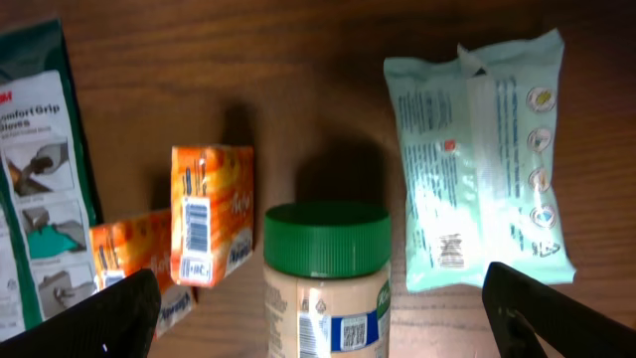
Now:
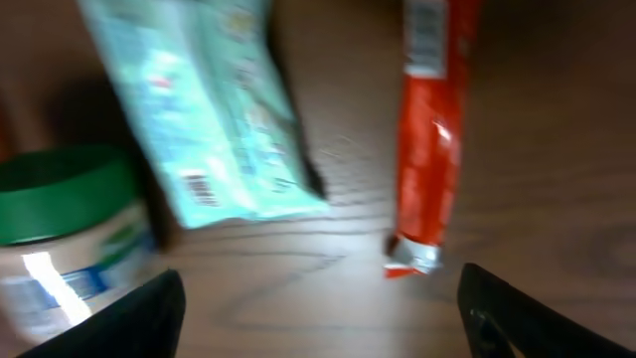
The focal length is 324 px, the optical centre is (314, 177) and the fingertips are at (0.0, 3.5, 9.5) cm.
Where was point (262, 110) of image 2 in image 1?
[542, 173]
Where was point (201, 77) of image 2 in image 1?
[488, 140]
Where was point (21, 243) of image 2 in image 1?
[313, 277]
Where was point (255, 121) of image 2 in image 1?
[538, 182]
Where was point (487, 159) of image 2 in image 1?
out of view
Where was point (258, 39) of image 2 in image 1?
[554, 111]
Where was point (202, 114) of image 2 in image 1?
[478, 175]
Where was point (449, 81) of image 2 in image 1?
out of view
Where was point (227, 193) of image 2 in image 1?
[476, 255]
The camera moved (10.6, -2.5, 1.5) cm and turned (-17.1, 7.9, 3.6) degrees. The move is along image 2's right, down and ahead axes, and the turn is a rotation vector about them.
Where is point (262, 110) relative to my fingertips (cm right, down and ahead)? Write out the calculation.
In image 1: (542, 173)
Lens distortion: small
Corrected for the turn = (542, 173) rotated by (17.1, -7.9, -3.6) degrees = (487, 65)
Shift in x = 487 − 262 = 225 px
Pixels from centre = 487 − 314 = 173 px
Depth = (focal length × move right − pixels from centre × move ahead) ÷ shift = (324 × 10.6 − 173 × 1.5) ÷ 225 = (3434.4 − 259.5) ÷ 225 = 3174.9 ÷ 225 = 14.1 cm
Right of the camera = (x − centre x) × depth ÷ focal length = (262 − 314) × 14.1 ÷ 324 = -2.3 cm
Down from the camera = (y − centre y) × depth ÷ focal length = (110 − 177) × 14.1 ÷ 324 = -2.9 cm
From the fingertips = (right, down, depth) − fingertips = (-2.3, -2.9, 14.1) − (0.0, 3.5, 9.5) = (-2.3, -6.4, 4.6) cm
Between the fingers? no
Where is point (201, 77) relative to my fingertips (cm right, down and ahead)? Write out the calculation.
In image 1: (488, 140)
Lens distortion: small
Corrected for the turn = (488, 140) rotated by (17.1, -7.9, -3.6) degrees = (440, 31)
Shift in x = 440 − 201 = 239 px
Pixels from centre = 440 − 314 = 126 px
Depth = (focal length × move right − pixels from centre × move ahead) ÷ shift = (324 × 10.6 − 126 × 1.5) ÷ 239 = (3434.4 − 189) ÷ 239 = 3245.4 ÷ 239 = 13.6 cm
Right of the camera = (x − centre x) × depth ÷ focal length = (201 − 314) × 13.6 ÷ 324 = -4.7 cm
Down from the camera = (y − centre y) × depth ÷ focal length = (77 − 177) × 13.6 ÷ 324 = -4.2 cm
From the fingertips = (right, down, depth) − fingertips = (-4.7, -4.2, 13.6) − (0.0, 3.5, 9.5) = (-4.7, -7.7, 4.1) cm
Between the fingers? no
